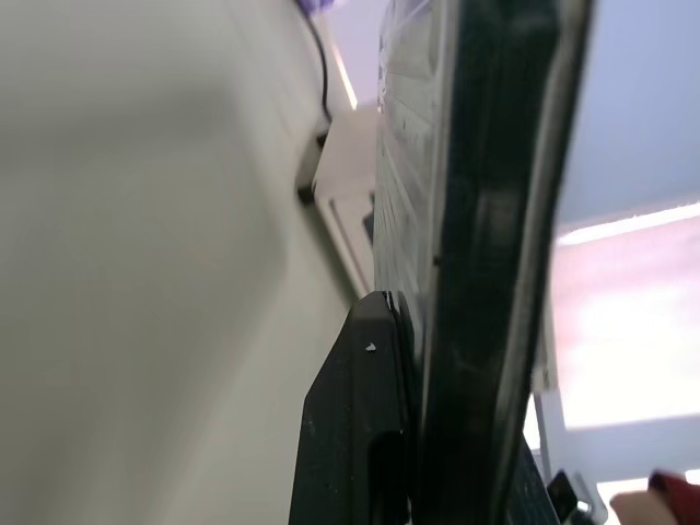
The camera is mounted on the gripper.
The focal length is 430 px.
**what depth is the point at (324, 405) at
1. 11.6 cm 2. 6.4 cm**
2

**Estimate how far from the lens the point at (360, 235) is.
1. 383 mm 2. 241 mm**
1

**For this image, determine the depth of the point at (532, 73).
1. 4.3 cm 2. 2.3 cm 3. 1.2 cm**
1

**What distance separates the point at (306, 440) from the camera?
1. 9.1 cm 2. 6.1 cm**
2

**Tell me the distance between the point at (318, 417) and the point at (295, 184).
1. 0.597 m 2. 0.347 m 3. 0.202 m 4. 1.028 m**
2

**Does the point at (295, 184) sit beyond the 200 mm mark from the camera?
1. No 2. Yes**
2

